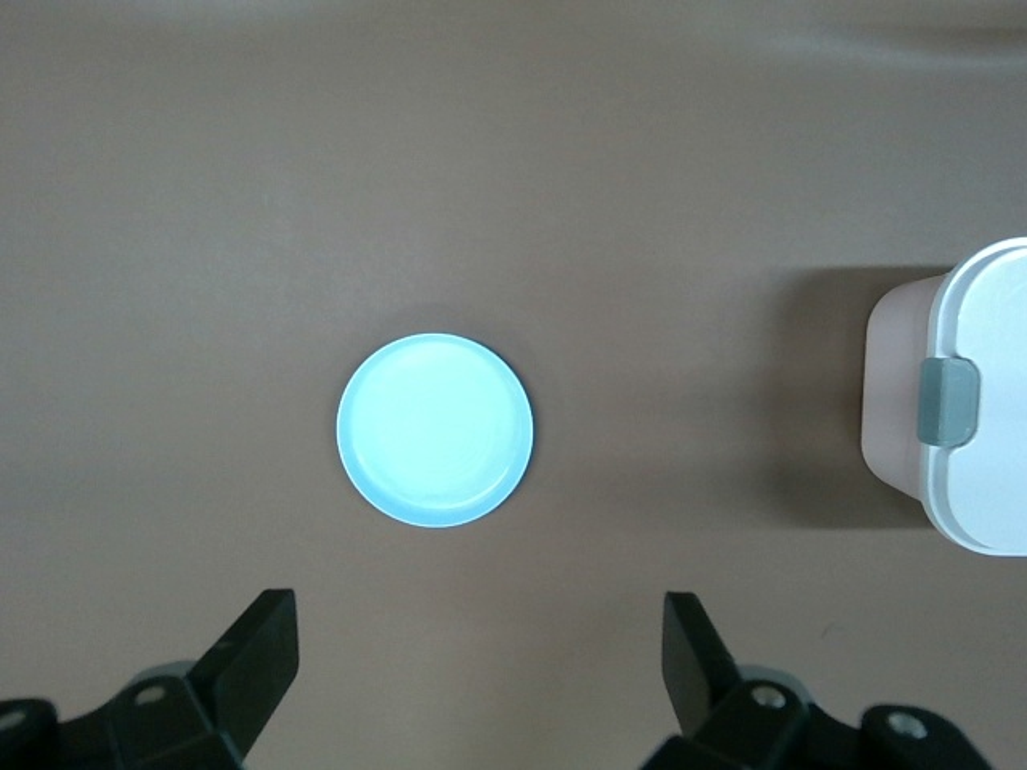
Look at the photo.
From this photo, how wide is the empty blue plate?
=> 18.7 cm
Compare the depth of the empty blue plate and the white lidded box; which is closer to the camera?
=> The white lidded box
